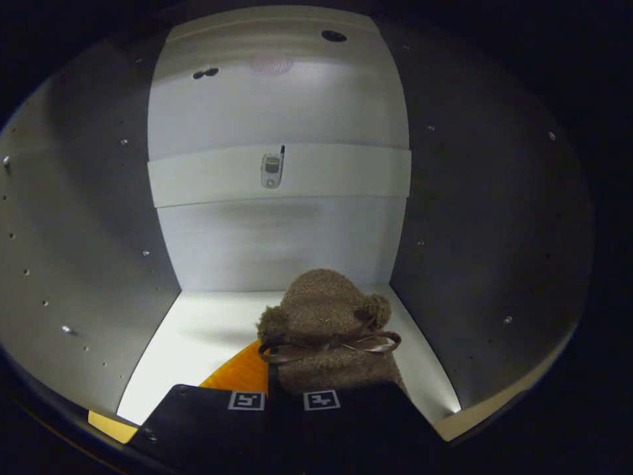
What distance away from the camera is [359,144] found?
23.6cm

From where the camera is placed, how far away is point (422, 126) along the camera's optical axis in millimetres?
202

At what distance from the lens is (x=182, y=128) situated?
0.192 m

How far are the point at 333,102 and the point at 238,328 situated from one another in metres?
0.331

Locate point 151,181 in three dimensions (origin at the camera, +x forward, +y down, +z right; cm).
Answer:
(20.9, -8.6, -20.7)

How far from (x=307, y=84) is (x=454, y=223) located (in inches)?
9.40

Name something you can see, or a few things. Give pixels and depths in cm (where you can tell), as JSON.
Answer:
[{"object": "open shoe cabinet", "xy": [76, 218]}, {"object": "white back wall", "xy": [282, 243], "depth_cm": 27.6}, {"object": "brown fuzzy shoe", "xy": [330, 330]}, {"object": "white floor panel", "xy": [202, 330], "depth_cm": 21.5}, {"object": "flip phone", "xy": [272, 171], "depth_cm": 23.5}]

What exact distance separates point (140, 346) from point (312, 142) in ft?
1.108

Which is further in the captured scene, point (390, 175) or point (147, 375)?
point (390, 175)

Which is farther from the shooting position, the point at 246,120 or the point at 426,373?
the point at 246,120

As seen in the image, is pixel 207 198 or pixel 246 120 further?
pixel 207 198

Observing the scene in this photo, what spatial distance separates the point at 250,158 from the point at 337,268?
203 millimetres

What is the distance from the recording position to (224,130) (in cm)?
20.5

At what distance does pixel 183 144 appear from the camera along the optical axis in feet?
0.659

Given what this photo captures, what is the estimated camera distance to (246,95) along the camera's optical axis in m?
0.191

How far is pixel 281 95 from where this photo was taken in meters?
0.198

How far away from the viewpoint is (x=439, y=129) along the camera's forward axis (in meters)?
0.176

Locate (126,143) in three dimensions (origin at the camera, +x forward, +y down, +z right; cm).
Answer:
(14.7, -12.7, -20.4)
